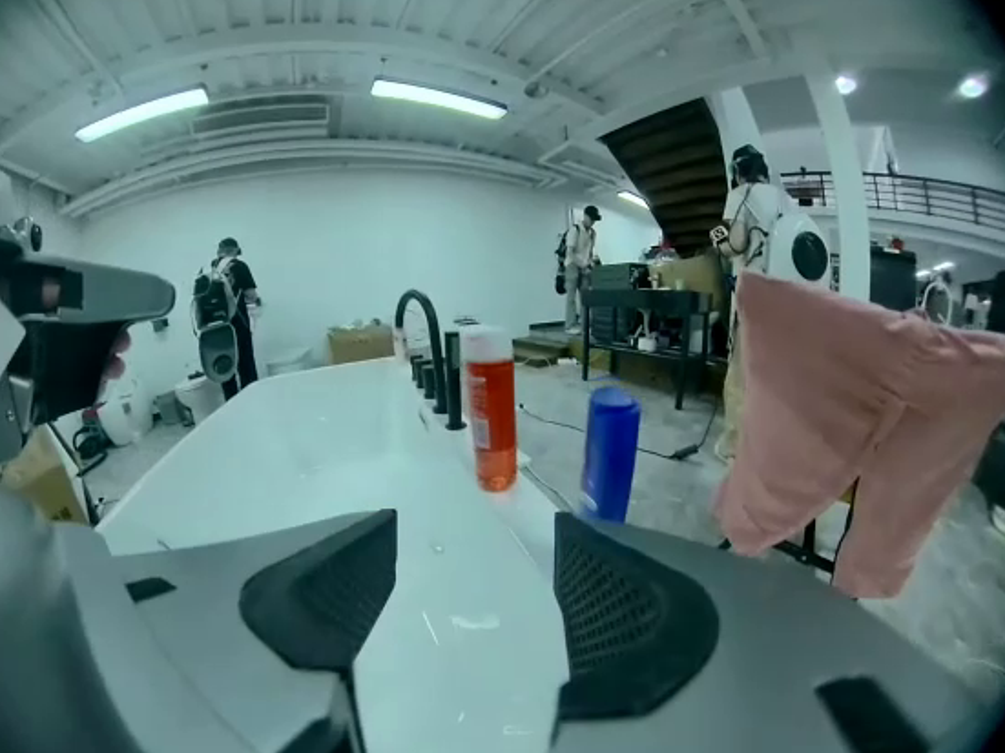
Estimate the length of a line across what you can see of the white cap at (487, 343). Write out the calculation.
Real size ~ 5.9 cm
Opposite edges: (460, 343), (511, 343)
Size in pixels = 511 - 460 = 51 px
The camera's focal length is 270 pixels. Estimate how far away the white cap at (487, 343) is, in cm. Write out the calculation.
Depth = focal length * real size / size in pixels = 270 * 5.9 / 51 = 31.2 cm
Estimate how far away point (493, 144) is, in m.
3.083
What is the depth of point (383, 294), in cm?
321.0
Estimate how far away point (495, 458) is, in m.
0.350
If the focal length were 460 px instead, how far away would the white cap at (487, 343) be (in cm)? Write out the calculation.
Depth = focal length * real size / size in pixels = 460 * 5.9 / 51 = 53.2 cm
